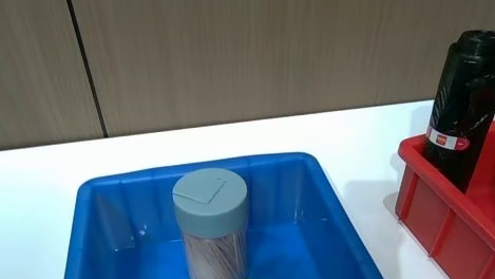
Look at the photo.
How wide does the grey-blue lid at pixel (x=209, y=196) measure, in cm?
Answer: 4.5
